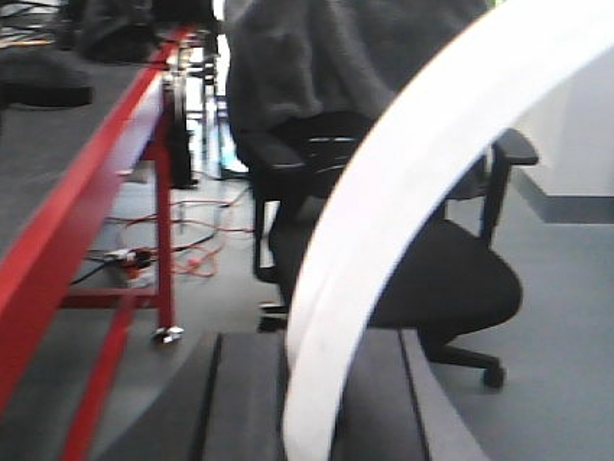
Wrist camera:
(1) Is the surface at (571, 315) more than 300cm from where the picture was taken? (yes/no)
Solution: No.
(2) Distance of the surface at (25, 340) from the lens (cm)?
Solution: Around 74.6cm.
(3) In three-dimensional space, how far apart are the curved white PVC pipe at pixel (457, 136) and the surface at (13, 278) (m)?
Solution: Around 0.730m.
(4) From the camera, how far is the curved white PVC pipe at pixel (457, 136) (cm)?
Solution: Around 8.0cm.
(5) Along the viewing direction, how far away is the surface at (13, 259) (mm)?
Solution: Around 768mm.
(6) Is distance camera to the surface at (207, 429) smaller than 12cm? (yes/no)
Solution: Yes.
